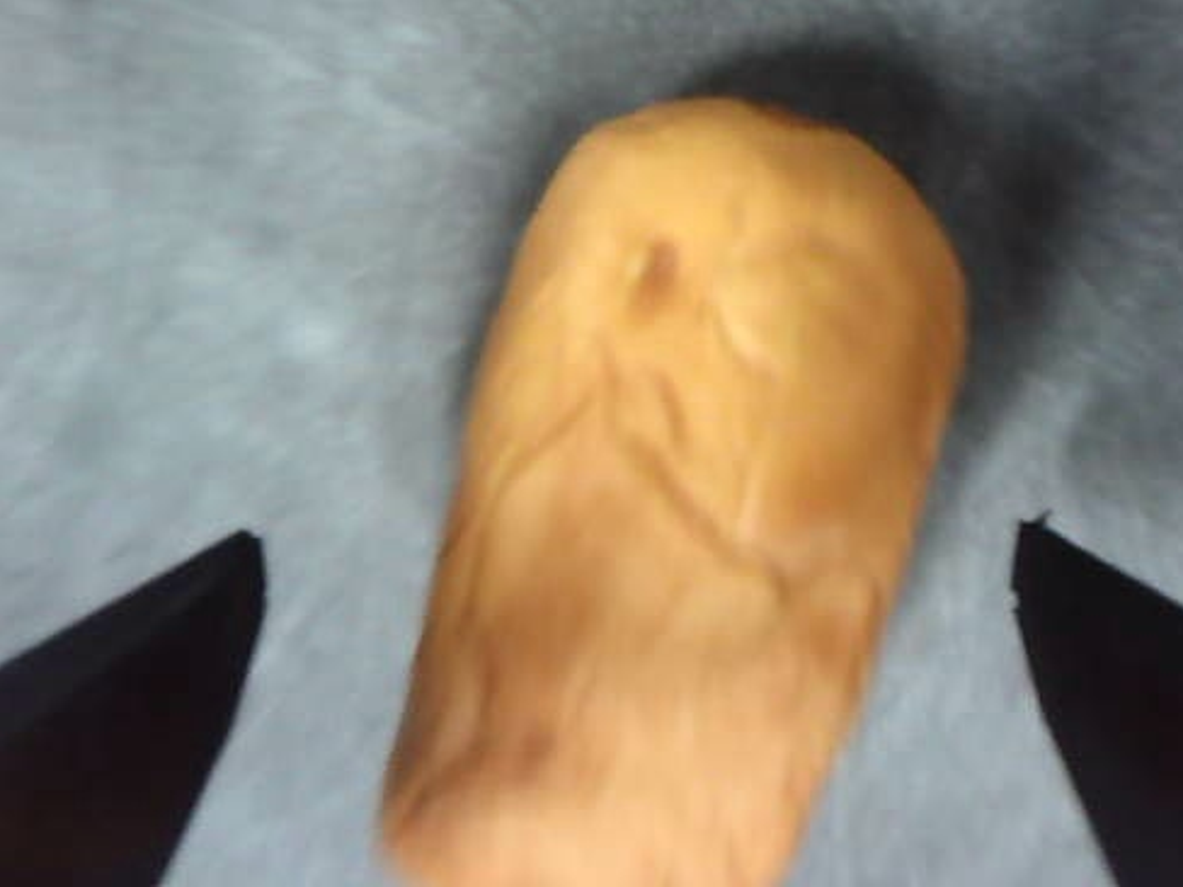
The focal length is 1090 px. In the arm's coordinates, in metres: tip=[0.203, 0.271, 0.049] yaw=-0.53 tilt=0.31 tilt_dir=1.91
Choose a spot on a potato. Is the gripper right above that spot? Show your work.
Potato: pixel (689, 524)
Going straight down, the gripper lands at: (644, 564)
Error right in the picture ~ 0.009 m
Error up in the picture ~ 0.014 m
Picture right, in the arm's axes = (cos(yaw), sin(yaw)) = (cos(-0.53), sin(-0.53)) = (0.863, -0.506)
Picture up, in the arm's axes = (-sin(yaw), cos(yaw)) = (0.506, 0.863)
Move = error right * picture right + error up * picture up = 0.009 * (0.863, -0.506) + 0.014 * (0.506, 0.863) = (0.015, 0.008) m
New position = tip + move = (0.203, 0.271) + (0.015, 0.008) = (0.218, 0.279) m
Length of the move = sqrt(0.015**2 + 0.008**2) = 0.017 m
Lined up (within 0.02 m)? 0.017 < 0.02, so yes
